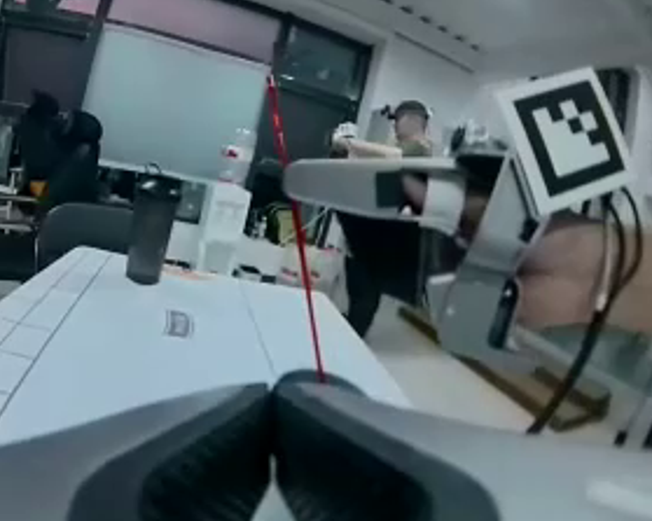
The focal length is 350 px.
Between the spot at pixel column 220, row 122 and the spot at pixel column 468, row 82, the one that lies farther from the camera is the spot at pixel column 468, row 82.
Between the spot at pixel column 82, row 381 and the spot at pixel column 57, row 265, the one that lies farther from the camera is the spot at pixel column 57, row 265.
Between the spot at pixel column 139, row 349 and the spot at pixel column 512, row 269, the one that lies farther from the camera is the spot at pixel column 139, row 349.
